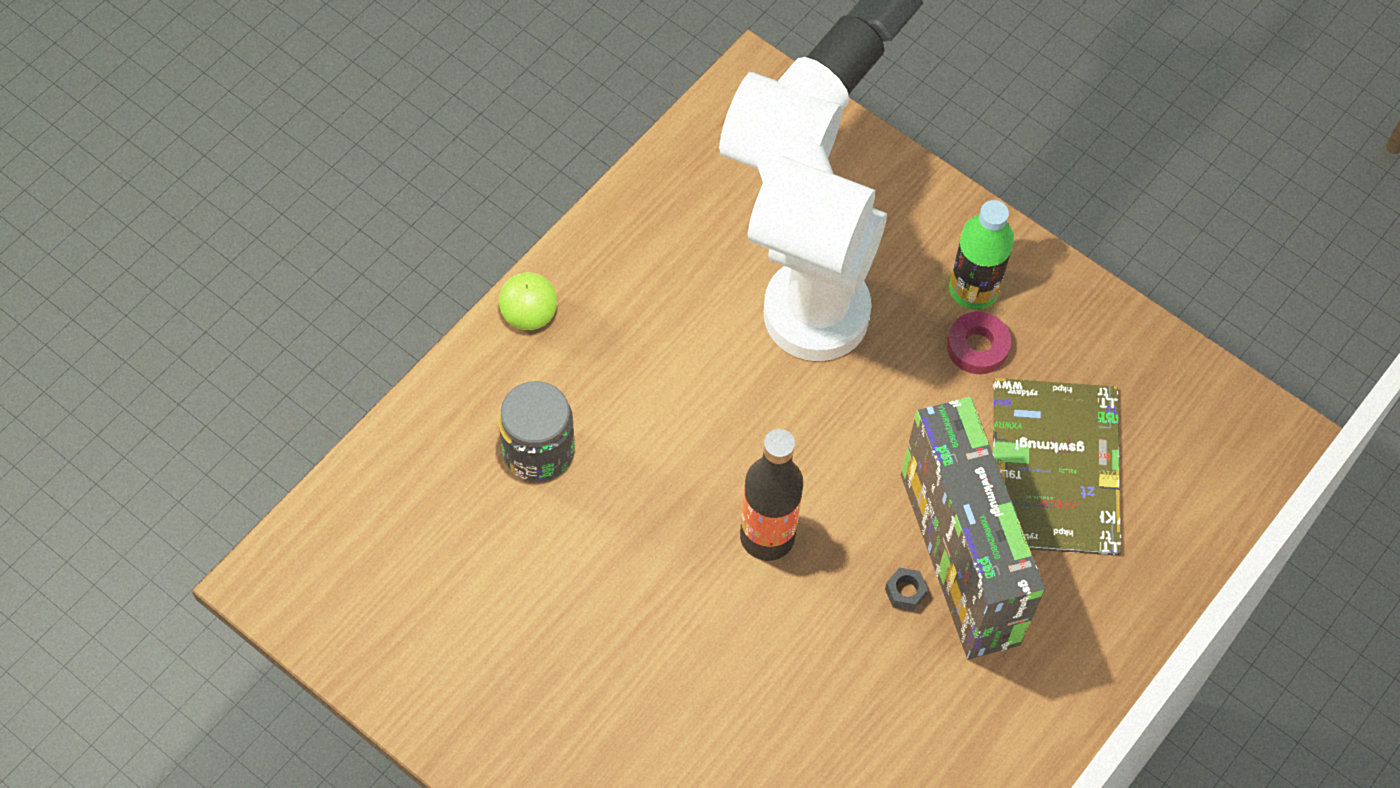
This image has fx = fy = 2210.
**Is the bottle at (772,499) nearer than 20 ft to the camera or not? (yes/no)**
yes

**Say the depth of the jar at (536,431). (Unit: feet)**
Along the camera's viewing axis, the jar at (536,431) is 7.6 ft out.

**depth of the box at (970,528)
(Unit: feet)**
The z-distance from the camera to the box at (970,528) is 7.3 ft.

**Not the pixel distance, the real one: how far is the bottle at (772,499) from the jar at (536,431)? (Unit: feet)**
Between the bottle at (772,499) and the jar at (536,431), the distance is 0.9 ft.

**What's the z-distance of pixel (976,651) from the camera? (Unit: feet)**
Along the camera's viewing axis, pixel (976,651) is 7.6 ft out.

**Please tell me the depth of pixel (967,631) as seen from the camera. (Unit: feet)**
The image puts pixel (967,631) at a depth of 7.5 ft.

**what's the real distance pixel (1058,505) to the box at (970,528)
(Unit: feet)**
The estimated distance from the box at (970,528) to pixel (1058,505) is 0.7 ft.

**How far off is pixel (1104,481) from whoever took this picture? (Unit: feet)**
Along the camera's viewing axis, pixel (1104,481) is 7.9 ft out.

